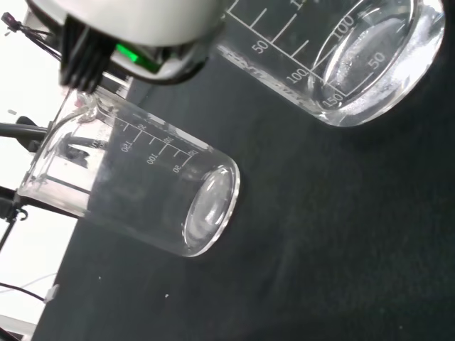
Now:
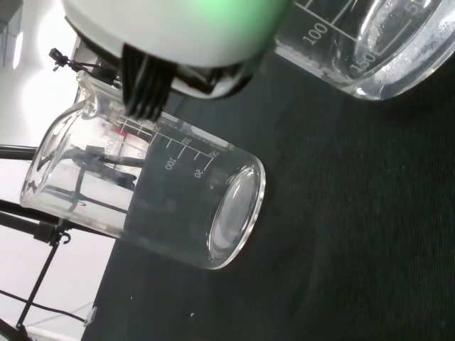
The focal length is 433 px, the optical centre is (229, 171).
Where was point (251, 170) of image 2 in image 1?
[225, 168]
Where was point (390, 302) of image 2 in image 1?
[343, 293]
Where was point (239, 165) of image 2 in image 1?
[215, 164]
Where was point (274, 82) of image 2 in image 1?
[249, 88]
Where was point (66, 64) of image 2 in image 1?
[19, 30]
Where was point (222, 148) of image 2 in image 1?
[202, 149]
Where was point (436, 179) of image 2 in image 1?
[383, 199]
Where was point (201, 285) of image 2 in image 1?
[175, 270]
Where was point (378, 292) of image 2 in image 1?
[334, 284]
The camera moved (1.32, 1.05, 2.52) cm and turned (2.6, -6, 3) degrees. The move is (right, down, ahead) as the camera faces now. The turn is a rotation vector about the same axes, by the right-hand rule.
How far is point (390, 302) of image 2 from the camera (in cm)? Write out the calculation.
Match in image 1: (343, 293)
Lens distortion: small
With the camera's turn undone = (343, 293) rotated by (-2.6, 6, -3) degrees = (402, 312)
Shift in x = 402 - 390 = 12 px
Pixels from centre = 402 - 229 = 173 px
Depth = (focal length * move right - pixels from centre * move ahead) / shift = (433 * 1.32 - 173 * 2.52) / 12 = (571.56 - 435.96) / 12 = 135.6 / 12 = 11.3 cm
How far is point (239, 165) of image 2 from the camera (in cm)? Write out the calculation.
Match in image 1: (215, 164)
Lens distortion: small
With the camera's turn undone = (215, 164) rotated by (-2.6, 6, -3) degrees = (261, 183)
Shift in x = 261 - 239 = 22 px
Pixels from centre = 261 - 229 = 32 px
Depth = (focal length * move right - pixels from centre * move ahead) / shift = (433 * 1.32 - 32 * 2.52) / 22 = (571.56 - 80.64) / 22 = 490.92 / 22 = 22.3 cm
